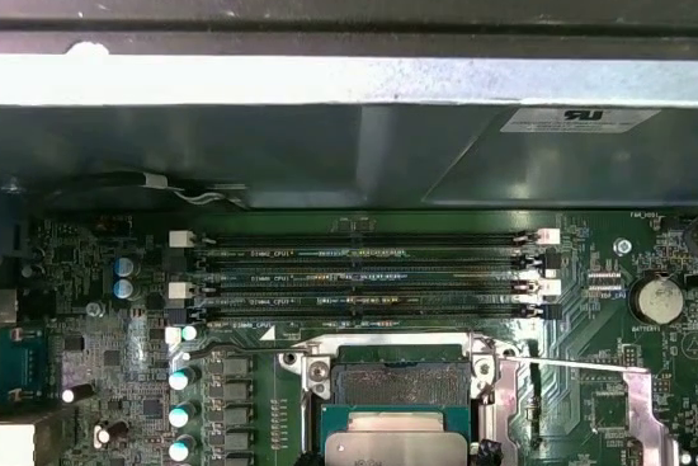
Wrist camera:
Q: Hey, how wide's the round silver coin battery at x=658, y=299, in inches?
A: Approximately 0.9 inches.
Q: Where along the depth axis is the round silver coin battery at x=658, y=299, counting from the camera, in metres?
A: Maybe 0.216 metres.
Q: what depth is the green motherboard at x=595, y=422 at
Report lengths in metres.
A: 0.219 metres, roughly.
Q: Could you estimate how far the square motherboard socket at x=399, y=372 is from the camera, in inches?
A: Roughly 8.4 inches.
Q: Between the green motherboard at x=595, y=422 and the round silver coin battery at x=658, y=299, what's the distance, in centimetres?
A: 6.0 centimetres
